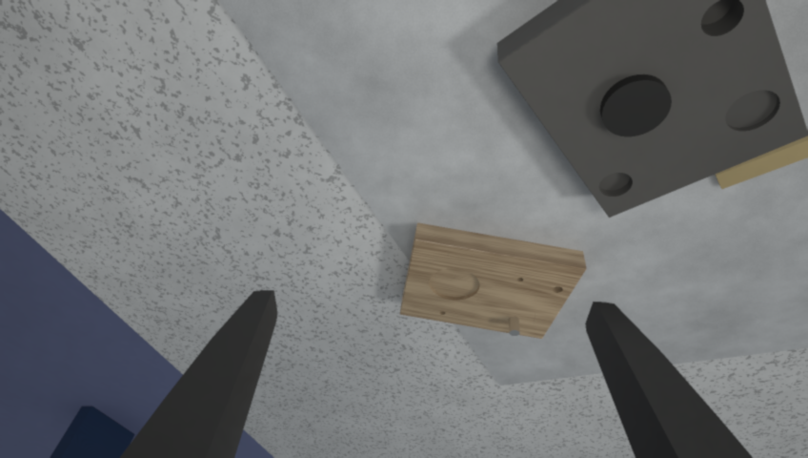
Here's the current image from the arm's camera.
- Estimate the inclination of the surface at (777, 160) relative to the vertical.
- 90 degrees
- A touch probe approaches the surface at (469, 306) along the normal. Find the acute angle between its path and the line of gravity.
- 0 degrees
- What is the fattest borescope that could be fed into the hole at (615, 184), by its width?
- 20 millimeters
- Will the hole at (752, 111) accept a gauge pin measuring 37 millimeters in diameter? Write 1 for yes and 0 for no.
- 0
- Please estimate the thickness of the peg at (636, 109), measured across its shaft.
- 34 millimeters
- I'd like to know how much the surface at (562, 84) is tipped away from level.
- 0 degrees
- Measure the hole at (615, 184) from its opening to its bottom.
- 6 millimeters
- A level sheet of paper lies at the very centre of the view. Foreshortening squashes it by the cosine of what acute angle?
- 46 degrees
